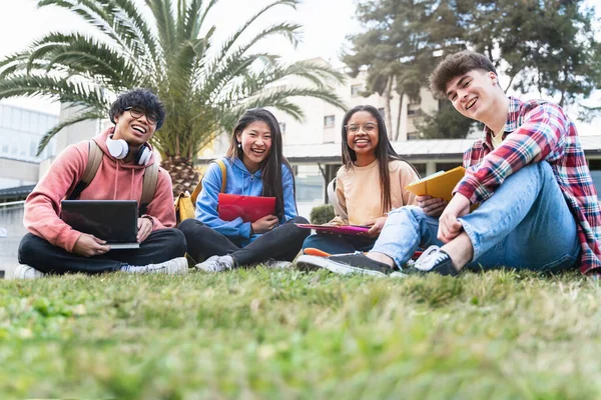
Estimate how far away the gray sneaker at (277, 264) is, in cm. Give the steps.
Edge pixels: (263, 262), (292, 266)
Actual size parallel to the image plane ≈ 22.6 cm
Apparent size = √((292 - 263)² + (266 - 262)²) = 29 px
Focal length ≈ 520 px
Depth = focal length · actual size / apparent size = 520 · 22.6 / 29 = 405.2 cm
